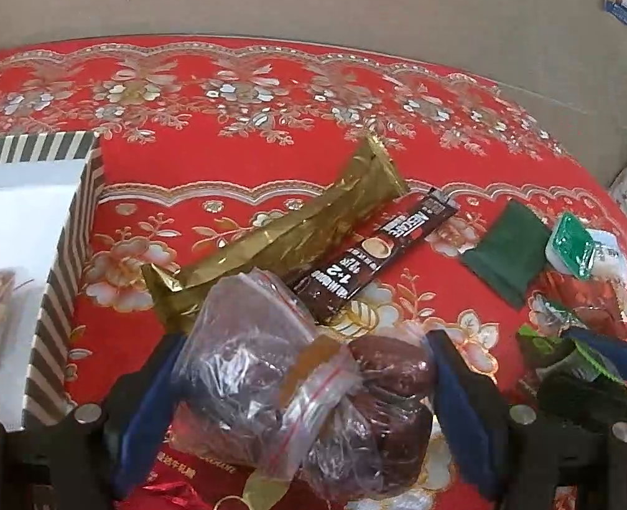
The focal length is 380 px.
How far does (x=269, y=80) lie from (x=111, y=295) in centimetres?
27.8

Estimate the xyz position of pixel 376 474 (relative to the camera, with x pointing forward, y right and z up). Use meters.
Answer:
(0.087, 0.017, -0.057)

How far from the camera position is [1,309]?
0.12 meters

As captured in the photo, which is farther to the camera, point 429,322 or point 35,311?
point 429,322

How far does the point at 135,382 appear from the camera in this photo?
85mm

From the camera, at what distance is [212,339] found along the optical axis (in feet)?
0.33

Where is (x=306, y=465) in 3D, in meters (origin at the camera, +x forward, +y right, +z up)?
(0.088, -0.001, -0.054)

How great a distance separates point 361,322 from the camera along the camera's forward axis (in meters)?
0.19

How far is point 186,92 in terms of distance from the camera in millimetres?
305

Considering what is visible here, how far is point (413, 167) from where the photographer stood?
302 millimetres

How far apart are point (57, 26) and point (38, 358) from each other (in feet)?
1.54

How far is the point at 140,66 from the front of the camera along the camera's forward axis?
32.7cm

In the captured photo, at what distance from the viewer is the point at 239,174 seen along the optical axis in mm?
244

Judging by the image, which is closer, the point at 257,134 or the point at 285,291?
the point at 285,291

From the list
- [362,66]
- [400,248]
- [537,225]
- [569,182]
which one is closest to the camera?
[400,248]

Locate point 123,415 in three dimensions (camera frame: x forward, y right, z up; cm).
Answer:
(7.3, -4.2, -3.6)

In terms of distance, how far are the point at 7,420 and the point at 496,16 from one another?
0.74m

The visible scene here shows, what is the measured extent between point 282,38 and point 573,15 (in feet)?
1.91

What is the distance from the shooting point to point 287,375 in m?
0.09

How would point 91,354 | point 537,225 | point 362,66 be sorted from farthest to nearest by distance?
point 362,66 > point 537,225 > point 91,354

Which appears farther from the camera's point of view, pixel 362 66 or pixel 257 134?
pixel 362 66

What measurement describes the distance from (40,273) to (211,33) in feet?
1.33

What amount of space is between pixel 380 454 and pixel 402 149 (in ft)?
0.91
